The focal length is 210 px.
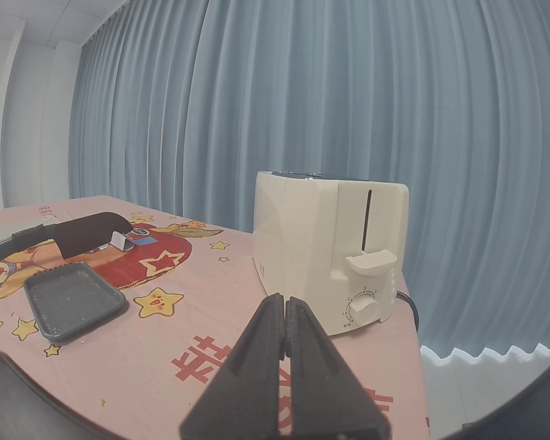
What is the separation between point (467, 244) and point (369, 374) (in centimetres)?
90.3

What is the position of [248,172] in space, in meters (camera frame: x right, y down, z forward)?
(-0.135, -0.235, 1.010)

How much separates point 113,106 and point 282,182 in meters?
2.259

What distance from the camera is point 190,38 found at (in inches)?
39.15

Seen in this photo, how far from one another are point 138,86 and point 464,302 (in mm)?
2564

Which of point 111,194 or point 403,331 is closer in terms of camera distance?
point 403,331

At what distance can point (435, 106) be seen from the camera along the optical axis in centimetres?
61.1

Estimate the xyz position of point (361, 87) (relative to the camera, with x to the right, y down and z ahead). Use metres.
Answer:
(0.360, -0.548, 0.714)

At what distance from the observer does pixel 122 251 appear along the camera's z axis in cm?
34.7

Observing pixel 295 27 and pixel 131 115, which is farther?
pixel 131 115

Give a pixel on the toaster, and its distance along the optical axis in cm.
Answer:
(318, 238), 16.5 cm

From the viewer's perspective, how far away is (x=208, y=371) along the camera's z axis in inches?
6.09

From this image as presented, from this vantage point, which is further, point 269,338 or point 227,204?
point 227,204

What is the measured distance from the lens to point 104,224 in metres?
0.344

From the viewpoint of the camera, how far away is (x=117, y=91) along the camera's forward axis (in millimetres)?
1445

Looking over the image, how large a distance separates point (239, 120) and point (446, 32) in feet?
3.601

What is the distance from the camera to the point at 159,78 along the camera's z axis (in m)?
1.178

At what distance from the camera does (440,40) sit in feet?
1.646
